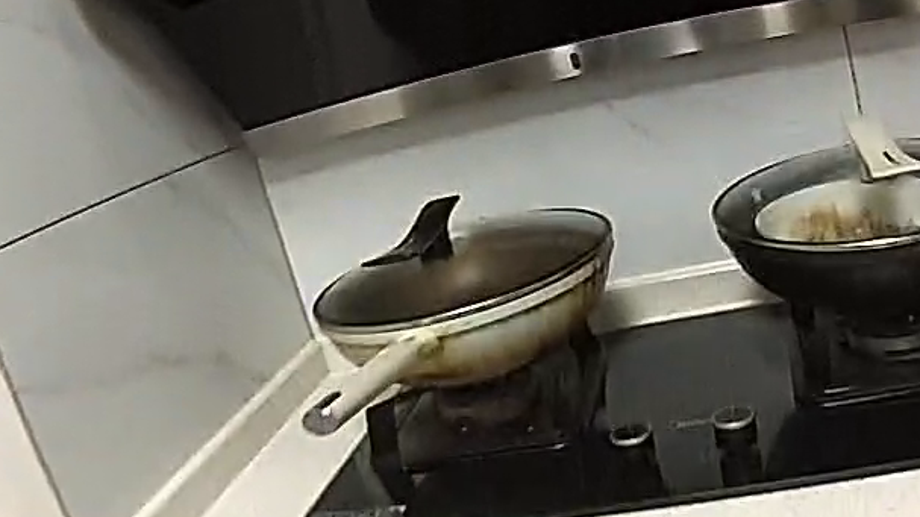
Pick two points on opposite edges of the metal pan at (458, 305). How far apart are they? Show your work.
True span ≈ 29.5 cm
Edge pixels: (322, 335), (610, 241)
Span in the image = √((610 - 322)² + (335 - 241)²) = 303 px
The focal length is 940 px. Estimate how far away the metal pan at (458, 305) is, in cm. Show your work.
Depth = focal length × true span / span in the image = 940 × 29.5 / 303 = 91.5 cm
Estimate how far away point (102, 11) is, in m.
0.926
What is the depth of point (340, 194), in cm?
123.6
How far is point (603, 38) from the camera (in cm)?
102.0
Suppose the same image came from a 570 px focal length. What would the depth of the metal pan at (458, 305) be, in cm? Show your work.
Depth = focal length × true span / span in the image = 570 × 29.5 / 303 = 55.5 cm
